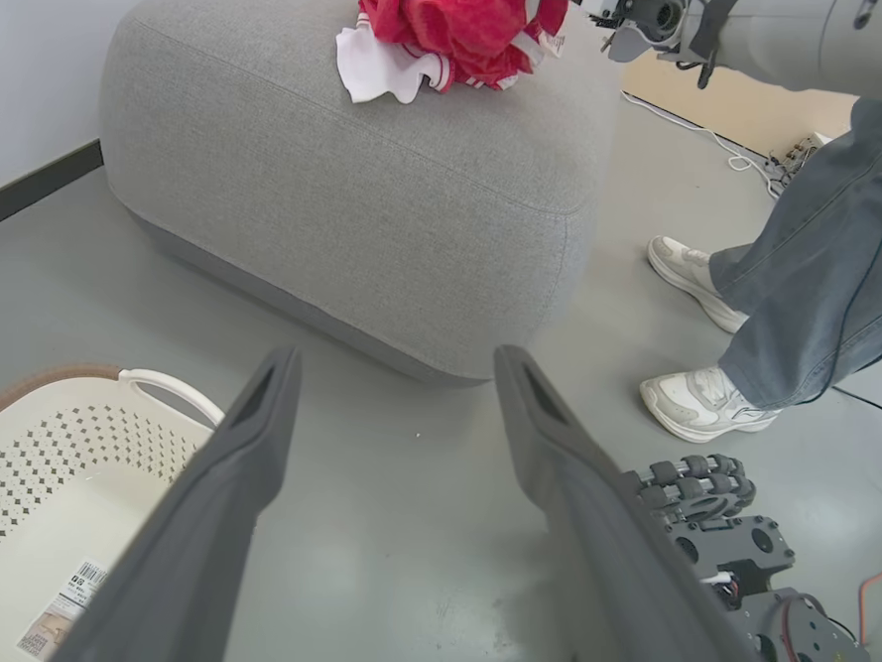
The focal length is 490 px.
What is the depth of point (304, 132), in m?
0.456
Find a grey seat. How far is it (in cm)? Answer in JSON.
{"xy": [393, 216], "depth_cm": 46.6}
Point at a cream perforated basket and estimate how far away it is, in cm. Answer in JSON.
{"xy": [23, 499], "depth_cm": 41.7}
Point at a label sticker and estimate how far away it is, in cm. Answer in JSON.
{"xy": [49, 628], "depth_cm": 38.7}
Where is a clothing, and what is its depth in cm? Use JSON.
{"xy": [794, 301], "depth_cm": 63.5}
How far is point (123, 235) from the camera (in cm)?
71.4
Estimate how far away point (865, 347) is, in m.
0.602
